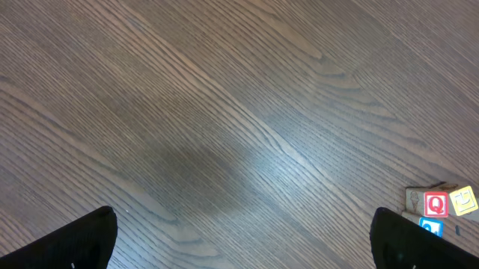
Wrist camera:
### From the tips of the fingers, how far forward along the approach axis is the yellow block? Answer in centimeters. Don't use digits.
sixteen centimetres

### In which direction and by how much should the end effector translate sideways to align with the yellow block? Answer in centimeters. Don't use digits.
right twenty-seven centimetres

